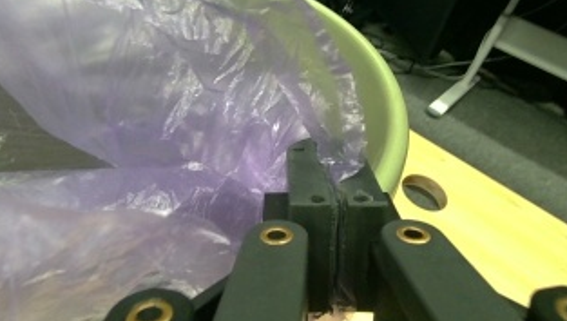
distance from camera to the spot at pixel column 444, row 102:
171 cm
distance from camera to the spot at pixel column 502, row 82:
191 cm
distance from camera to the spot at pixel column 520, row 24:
164 cm
